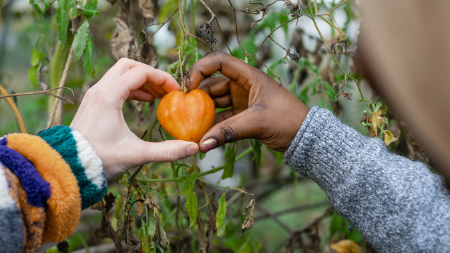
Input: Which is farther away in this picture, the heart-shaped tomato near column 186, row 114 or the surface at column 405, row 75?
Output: heart-shaped tomato near column 186, row 114
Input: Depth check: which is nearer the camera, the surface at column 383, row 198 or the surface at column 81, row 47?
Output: surface at column 383, row 198
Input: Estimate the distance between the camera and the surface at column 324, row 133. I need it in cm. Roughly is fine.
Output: 56
